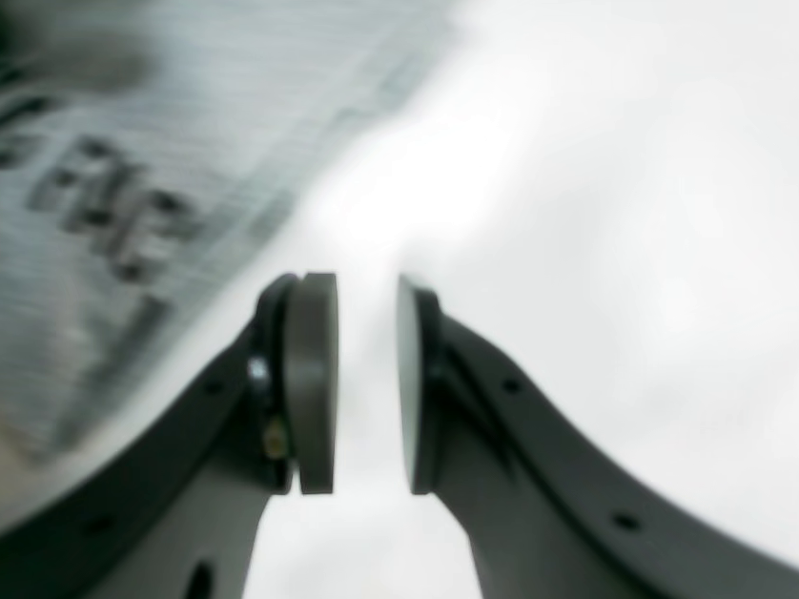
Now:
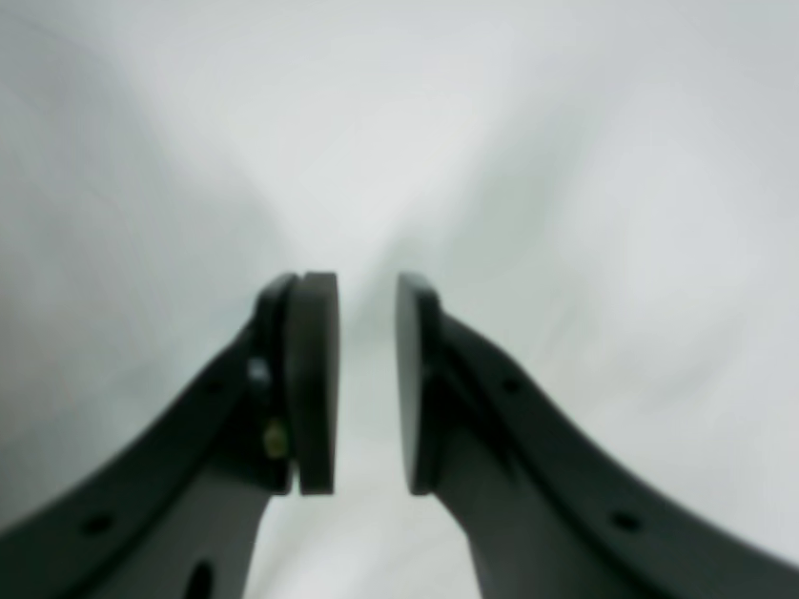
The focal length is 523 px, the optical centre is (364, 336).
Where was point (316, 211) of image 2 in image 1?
[434, 228]
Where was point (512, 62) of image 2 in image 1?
[655, 79]
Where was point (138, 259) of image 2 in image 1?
[246, 268]
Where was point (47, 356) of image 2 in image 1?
[148, 362]
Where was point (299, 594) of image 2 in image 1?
out of view
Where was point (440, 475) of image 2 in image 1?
on the gripper
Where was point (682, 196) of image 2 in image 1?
out of view
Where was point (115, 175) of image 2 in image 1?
[229, 180]
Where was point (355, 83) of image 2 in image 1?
[482, 96]
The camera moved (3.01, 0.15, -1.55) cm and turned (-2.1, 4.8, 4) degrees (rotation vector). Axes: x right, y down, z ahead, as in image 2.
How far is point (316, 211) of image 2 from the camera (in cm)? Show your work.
In image 1: (434, 228)
Lens distortion: small
Without the rotation = (434, 228) rotated by (2.1, -4.8, -4) degrees = (382, 206)
Shift in x = 382 - 316 = 66 px
Pixels from centre = 382 - 364 = 18 px
Depth = (focal length × move right - pixels from centre × move ahead) / shift = (523 × 3.01 - 18 × (-1.55)) / 66 = (1574.23 - (-27.9)) / 66 = 1602.13 / 66 = 24.3 cm
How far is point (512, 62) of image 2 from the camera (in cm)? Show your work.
In image 1: (655, 79)
Lens distortion: small
Without the rotation = (655, 79) rotated by (2.1, -4.8, -4) degrees = (586, 48)
Shift in x = 586 - 512 = 74 px
Pixels from centre = 586 - 364 = 222 px
Depth = (focal length × move right - pixels from centre × move ahead) / shift = (523 × 3.01 - 222 × (-1.55)) / 74 = (1574.23 - (-344.1)) / 74 = 1918.33 / 74 = 25.9 cm
